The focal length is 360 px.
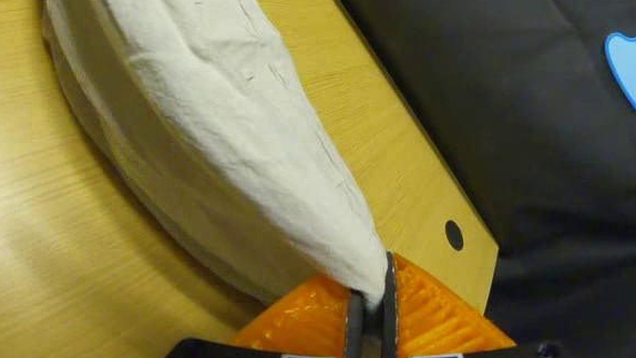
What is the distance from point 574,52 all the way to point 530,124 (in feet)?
0.53

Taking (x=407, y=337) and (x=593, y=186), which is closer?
(x=407, y=337)

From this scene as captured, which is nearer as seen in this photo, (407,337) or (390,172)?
(407,337)

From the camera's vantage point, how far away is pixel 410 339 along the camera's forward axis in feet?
0.30

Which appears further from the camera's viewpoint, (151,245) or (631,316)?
(631,316)

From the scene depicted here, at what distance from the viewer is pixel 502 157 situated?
1.848ft

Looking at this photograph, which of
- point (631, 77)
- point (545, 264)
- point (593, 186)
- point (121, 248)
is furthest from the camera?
point (545, 264)

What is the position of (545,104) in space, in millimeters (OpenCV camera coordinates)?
(372, -124, 486)

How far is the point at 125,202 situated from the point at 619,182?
0.69 metres

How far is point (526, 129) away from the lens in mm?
518

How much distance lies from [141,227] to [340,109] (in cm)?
30.5

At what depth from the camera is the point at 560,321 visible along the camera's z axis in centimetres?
55.3

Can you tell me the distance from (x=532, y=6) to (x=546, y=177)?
0.34 m

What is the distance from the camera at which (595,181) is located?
0.49m

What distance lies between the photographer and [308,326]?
9.9 cm

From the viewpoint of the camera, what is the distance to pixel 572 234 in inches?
22.04

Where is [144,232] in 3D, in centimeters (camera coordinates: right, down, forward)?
(-10.6, 4.1, 19.9)

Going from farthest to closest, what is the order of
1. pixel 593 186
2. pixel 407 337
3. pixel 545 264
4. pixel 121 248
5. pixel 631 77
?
pixel 545 264 → pixel 593 186 → pixel 631 77 → pixel 121 248 → pixel 407 337

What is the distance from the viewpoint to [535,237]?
0.60 metres

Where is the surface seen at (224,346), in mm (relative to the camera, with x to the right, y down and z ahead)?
(-25, 49, 79)

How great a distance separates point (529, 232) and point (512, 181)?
13.5cm

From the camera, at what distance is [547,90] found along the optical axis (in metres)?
0.47

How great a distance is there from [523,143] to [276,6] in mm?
469
